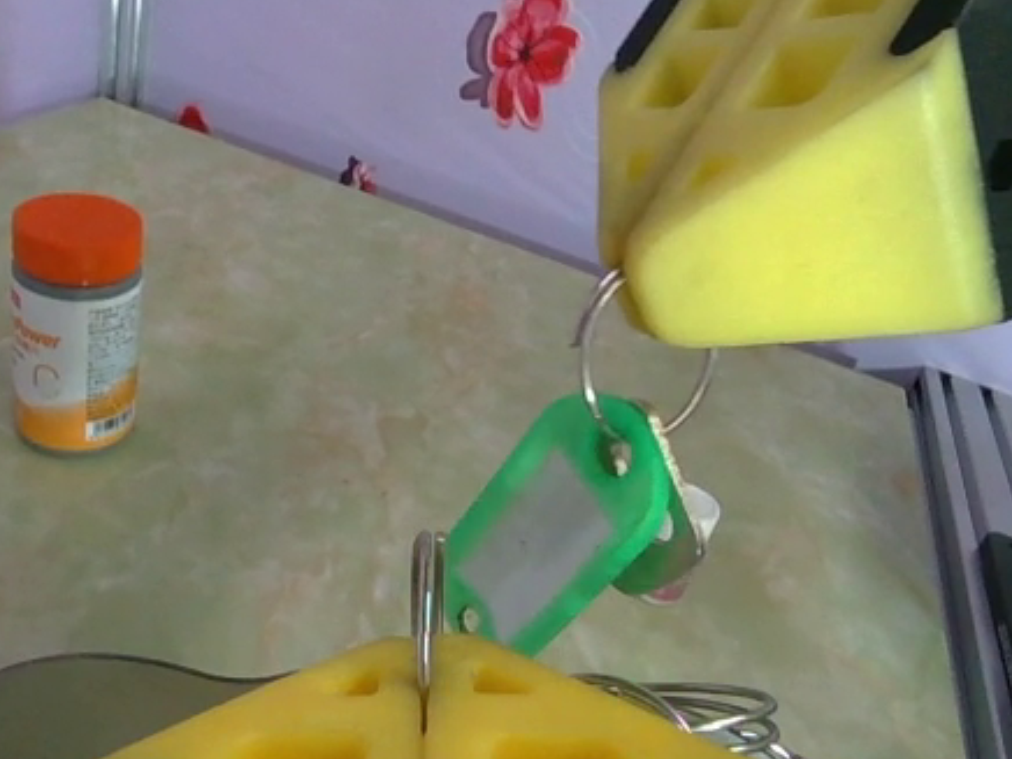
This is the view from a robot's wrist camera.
how big is the bottle lengthwise
Answer in inches. Digits only. Answer: 4.5
which one closer to camera, the green key at [595, 523] or the bottle? Answer: green key
Straight-line distance, the bottle at [75, 240] to the green key at [595, 523]? Answer in inches. Digits only. Answer: 11.9
Width across the bottle, please. Answer in inches. Digits only. Answer: 2.0
